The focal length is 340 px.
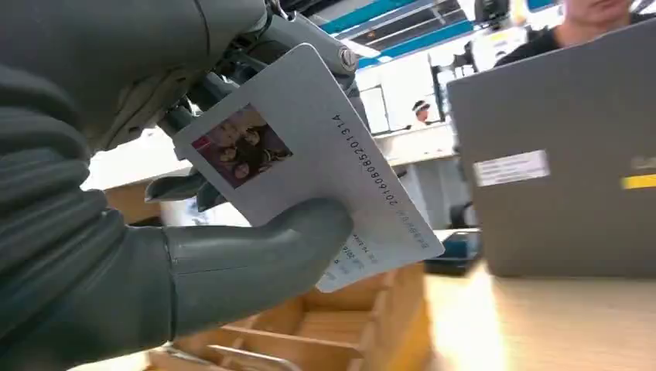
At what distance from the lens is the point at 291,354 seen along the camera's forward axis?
0.756ft

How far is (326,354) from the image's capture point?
0.217m

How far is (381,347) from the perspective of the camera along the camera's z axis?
0.768 ft

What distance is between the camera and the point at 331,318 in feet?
1.024
